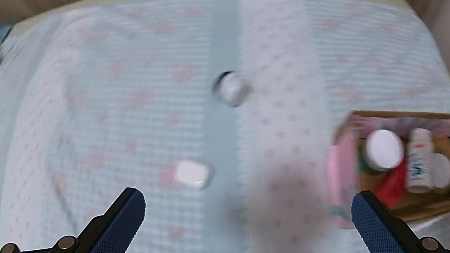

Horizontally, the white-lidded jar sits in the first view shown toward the right.
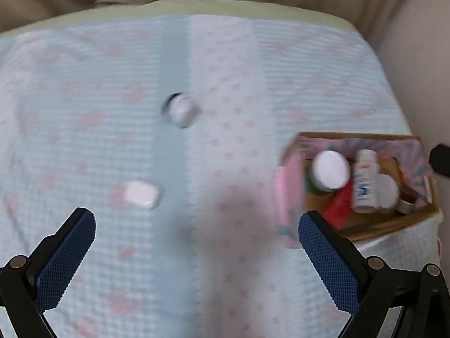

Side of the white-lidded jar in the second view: right.
